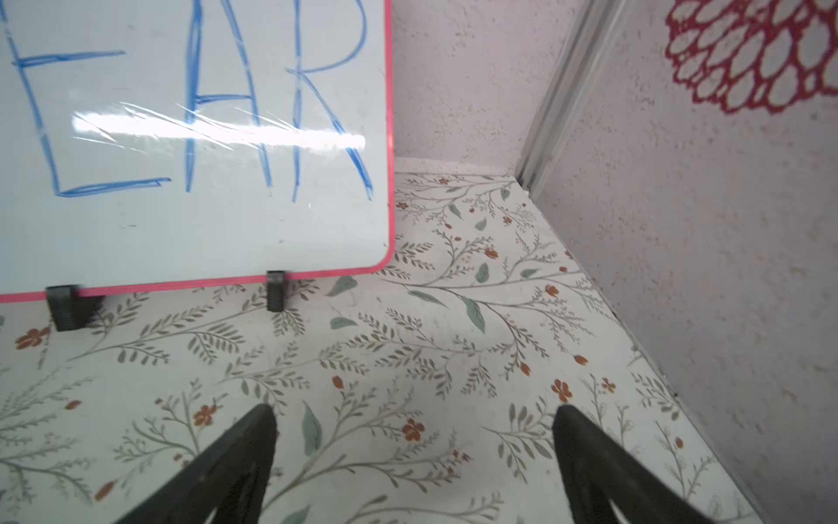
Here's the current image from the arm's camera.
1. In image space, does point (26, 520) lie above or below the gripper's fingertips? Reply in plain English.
Point (26, 520) appears below the gripper's fingertips in the 2D image.
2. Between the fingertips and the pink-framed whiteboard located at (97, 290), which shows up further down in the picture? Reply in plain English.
In the picture, the fingertips appear further down.
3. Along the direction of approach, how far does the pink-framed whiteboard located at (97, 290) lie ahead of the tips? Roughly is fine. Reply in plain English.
The forward offset of the pink-framed whiteboard located at (97, 290) from the gripper's fingertips along the gripper's pointing direction is 12 centimetres.
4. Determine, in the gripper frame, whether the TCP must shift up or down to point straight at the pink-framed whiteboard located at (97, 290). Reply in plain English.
In the gripper's own frame, pointing straight at the pink-framed whiteboard located at (97, 290) requires the gripper to move down.
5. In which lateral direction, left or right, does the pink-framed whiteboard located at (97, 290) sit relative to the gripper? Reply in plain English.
Measured against the claw, the pink-framed whiteboard located at (97, 290) lies left.
